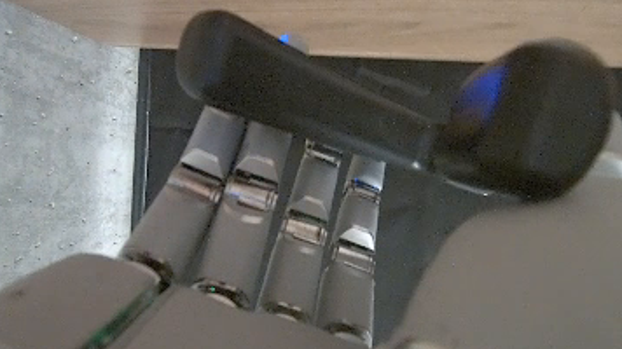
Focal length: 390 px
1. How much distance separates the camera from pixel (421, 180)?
~0.448 m
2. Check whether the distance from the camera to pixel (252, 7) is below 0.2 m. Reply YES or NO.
NO
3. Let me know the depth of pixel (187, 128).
~0.603 m
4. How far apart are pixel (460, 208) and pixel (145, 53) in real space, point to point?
~0.517 m
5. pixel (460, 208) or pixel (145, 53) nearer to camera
Pixel (460, 208)
